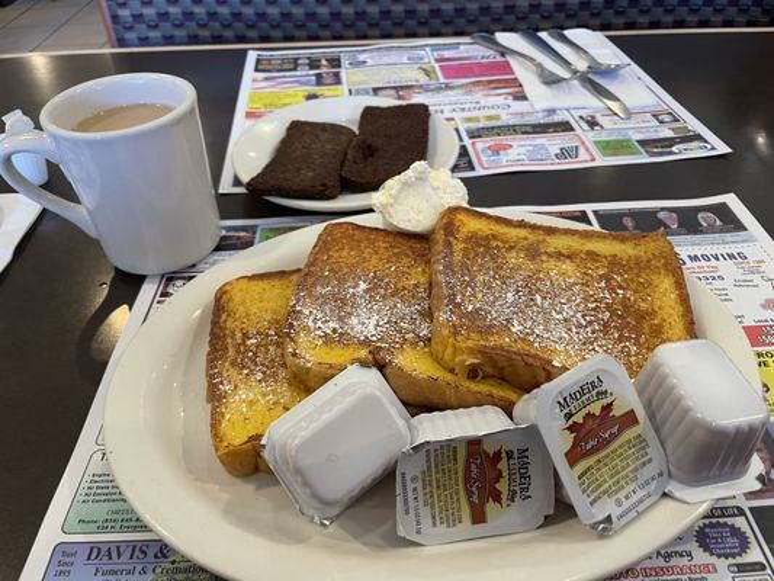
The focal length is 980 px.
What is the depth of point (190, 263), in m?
0.57
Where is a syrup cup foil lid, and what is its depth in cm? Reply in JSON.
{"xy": [599, 442], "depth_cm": 43.4}
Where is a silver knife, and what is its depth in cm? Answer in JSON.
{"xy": [578, 74], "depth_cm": 74.3}
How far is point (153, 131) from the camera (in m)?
0.52
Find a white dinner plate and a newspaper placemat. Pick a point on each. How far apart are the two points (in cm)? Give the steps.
White dinner plate: pixel (327, 112), depth ~ 69.8 cm
Newspaper placemat: pixel (475, 105), depth ~ 72.0 cm
Offset across the image ~ 10.8 cm
Depth offset = 72.0 - 69.8 = 2.2 cm
Straight-line distance = sqrt(offset across the image**2 + depth offset**2) = sqrt(10.8**2 + 2.2**2) = 11.0 cm
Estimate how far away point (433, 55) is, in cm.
79.1
